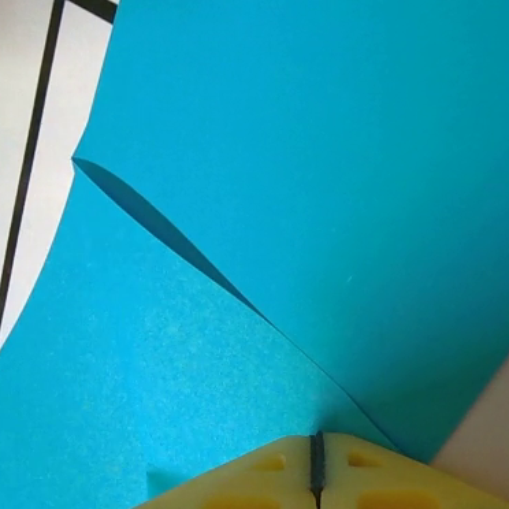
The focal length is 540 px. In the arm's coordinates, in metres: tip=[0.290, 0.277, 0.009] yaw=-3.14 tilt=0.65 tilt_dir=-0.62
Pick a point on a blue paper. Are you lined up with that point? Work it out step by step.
Blue paper: pixel (136, 376)
Spot straight below the gripper: (325, 460)
Offset right in the image ≈ -0.047 m
Offset up in the image ≈ 0.009 m
Image right, in the arm's axes = (cos(yaw), sin(yaw)) = (cos(-3.14), sin(-3.14)) = (-1.000, -0.002)
Image up, in the arm's axes = (-sin(yaw), cos(yaw)) = (0.002, -1.000)
Move = offset right × image right + offset up × image up = -0.047 × (-1.000, -0.002) + 0.009 × (0.002, -1.000) = (0.047, -0.009) m
New position = tip + move = (0.290, 0.277) + (0.047, -0.009) = (0.337, 0.268) m
Length of the move = √(0.047² + (-0.009)²) = 0.048 m
Lined up (within 0.02 m)? 0.048 ≥ 0.02, so no
